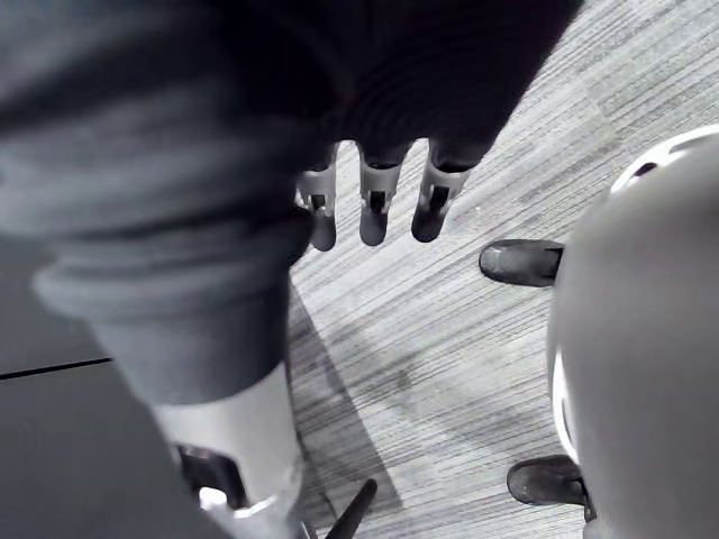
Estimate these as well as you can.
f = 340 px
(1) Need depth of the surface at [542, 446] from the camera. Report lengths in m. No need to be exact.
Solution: 0.53 metres
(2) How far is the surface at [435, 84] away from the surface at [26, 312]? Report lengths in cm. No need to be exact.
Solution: 40 centimetres
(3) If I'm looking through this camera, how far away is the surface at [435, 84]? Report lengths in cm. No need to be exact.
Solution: 7 centimetres
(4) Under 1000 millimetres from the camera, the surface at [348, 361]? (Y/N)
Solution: Y
